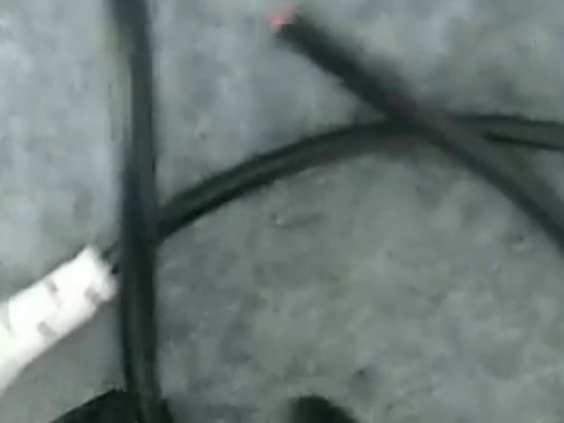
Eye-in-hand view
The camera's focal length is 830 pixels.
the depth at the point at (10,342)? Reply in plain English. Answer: Its depth is about 10.4 cm.
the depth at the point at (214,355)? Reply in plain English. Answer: Its depth is about 12.1 cm.
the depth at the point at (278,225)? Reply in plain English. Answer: Its depth is about 11.6 cm.
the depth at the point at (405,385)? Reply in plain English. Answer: Its depth is about 12.7 cm.
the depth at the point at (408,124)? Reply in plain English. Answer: Its depth is about 11.1 cm.
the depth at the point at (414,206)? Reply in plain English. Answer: Its depth is about 11.8 cm.
